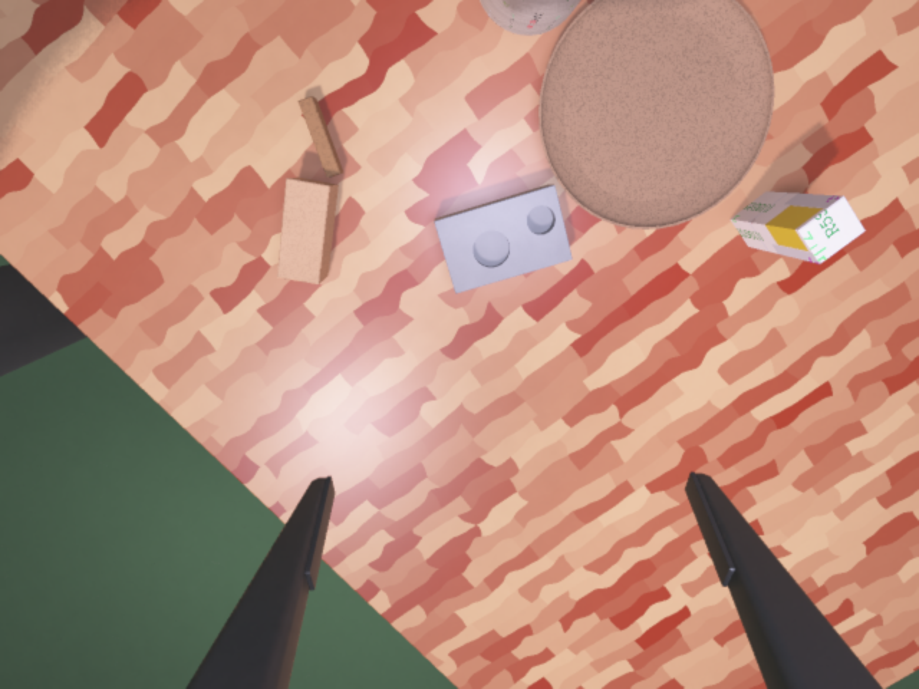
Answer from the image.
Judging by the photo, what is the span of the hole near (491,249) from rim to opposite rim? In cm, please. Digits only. 3
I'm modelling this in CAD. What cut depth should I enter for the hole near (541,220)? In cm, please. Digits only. 1
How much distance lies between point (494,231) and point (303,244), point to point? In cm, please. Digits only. 14
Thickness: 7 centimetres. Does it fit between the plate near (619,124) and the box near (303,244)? yes
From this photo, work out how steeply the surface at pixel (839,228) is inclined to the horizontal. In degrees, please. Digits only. 0
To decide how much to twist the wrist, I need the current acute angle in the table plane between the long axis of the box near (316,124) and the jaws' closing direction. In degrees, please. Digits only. 73
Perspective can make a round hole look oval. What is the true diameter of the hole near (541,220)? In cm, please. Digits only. 2
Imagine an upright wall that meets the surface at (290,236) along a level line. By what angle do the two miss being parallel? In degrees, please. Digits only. 90
